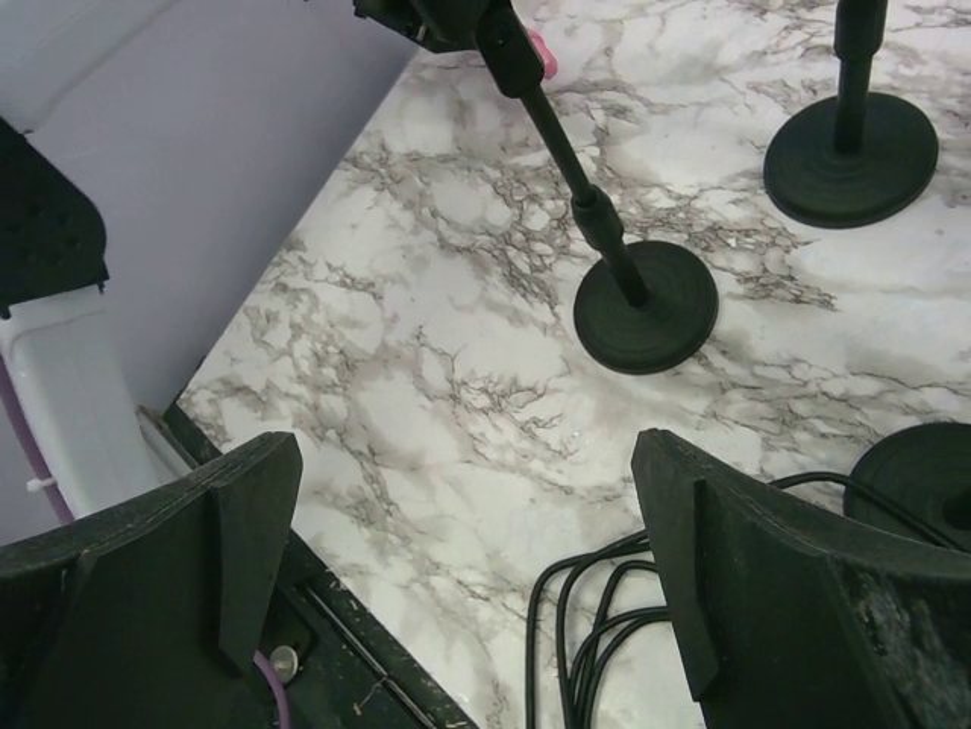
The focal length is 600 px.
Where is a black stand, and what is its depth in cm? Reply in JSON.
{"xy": [851, 160], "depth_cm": 41.9}
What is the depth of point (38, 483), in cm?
39.8
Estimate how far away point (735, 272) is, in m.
0.45
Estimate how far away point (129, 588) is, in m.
0.08
